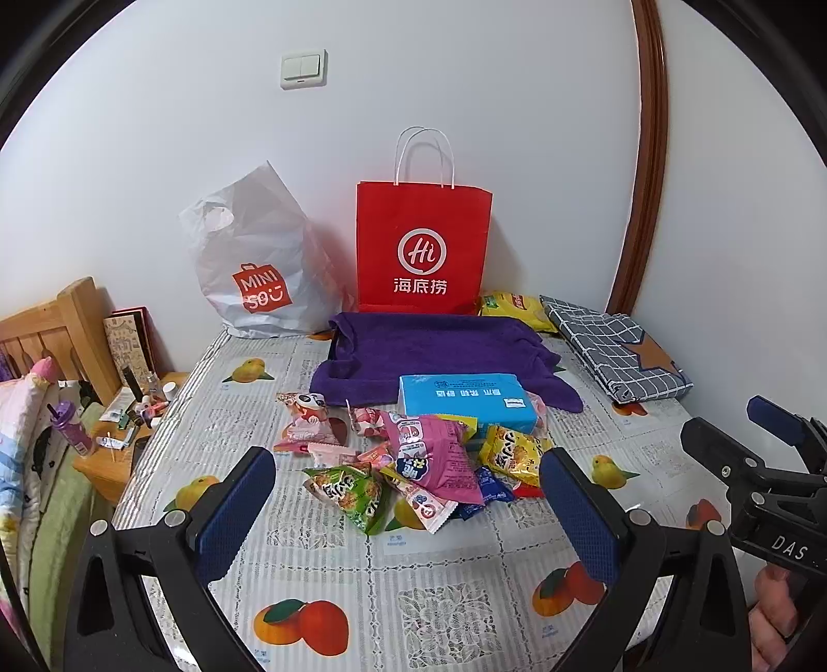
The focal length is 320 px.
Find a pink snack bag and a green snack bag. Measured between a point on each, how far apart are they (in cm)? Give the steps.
Pink snack bag: at (426, 444), depth ≈ 28.5 cm
Green snack bag: at (349, 486), depth ≈ 26.6 cm
Gap in the image plane ≈ 7.8 cm
Depth gap = 28.5 − 26.6 = 1.9 cm
Total distance = √(gap in the image plane² + depth gap²) = √(7.8² + 1.9²) = 8.0 cm
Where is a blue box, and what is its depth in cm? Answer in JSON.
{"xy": [489, 397], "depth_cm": 36.1}
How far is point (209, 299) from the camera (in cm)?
50.3
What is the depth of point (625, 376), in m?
0.47
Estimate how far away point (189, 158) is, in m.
0.45
